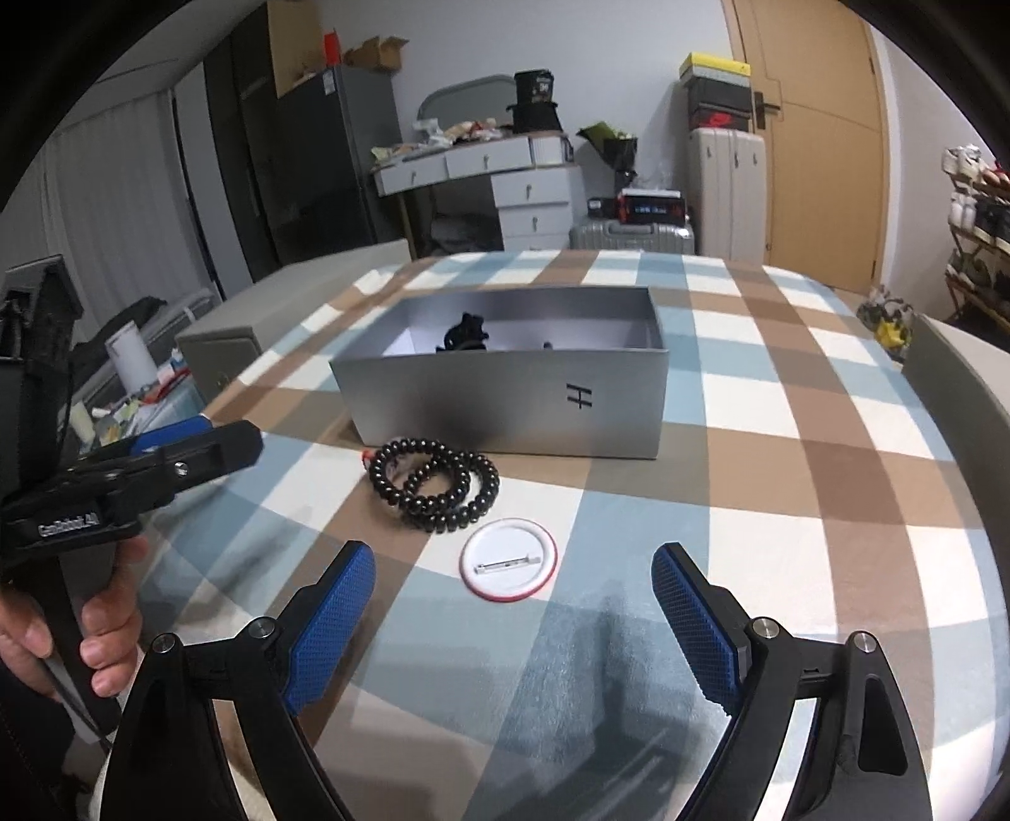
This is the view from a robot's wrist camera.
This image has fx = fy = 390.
In a smallest-to-largest lineup, would putting the box at pixel column 591, row 395 before the white pin badge be a mistake?

yes

Which would you need a smaller bag to carry, the white pin badge or the box at pixel column 591, row 395?

the white pin badge

